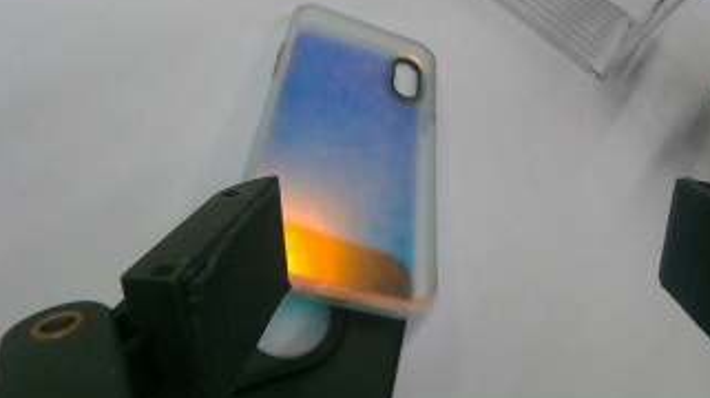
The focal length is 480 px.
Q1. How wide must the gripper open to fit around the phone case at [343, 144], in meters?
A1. 0.080 meters

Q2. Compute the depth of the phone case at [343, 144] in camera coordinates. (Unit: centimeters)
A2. 21.0 centimeters

